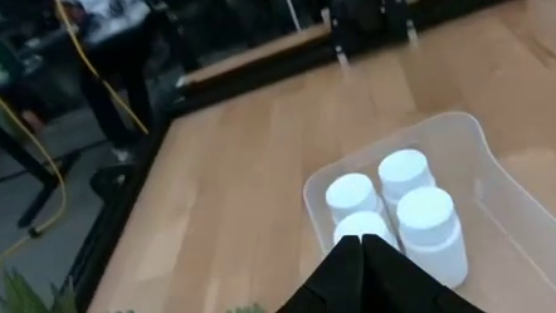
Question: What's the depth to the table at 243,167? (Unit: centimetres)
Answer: 51.7 cm

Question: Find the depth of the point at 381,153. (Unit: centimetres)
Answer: 31.6 cm

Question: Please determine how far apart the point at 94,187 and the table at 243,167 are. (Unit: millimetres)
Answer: 240 mm

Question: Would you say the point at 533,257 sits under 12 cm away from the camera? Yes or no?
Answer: no

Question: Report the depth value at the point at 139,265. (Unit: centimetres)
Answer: 45.2 cm

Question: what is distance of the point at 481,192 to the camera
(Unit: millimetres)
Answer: 332 mm

